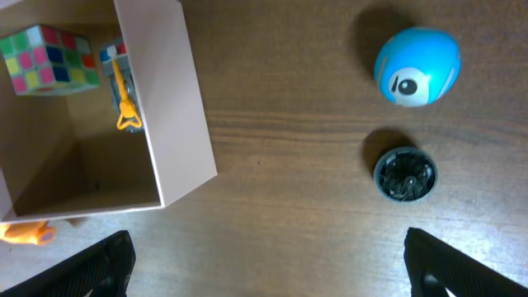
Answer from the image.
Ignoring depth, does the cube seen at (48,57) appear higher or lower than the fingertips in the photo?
Higher.

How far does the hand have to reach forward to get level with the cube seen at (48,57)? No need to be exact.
Approx. 8 inches.

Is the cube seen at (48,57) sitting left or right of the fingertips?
Left.

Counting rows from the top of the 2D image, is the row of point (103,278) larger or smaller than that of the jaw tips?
Larger.

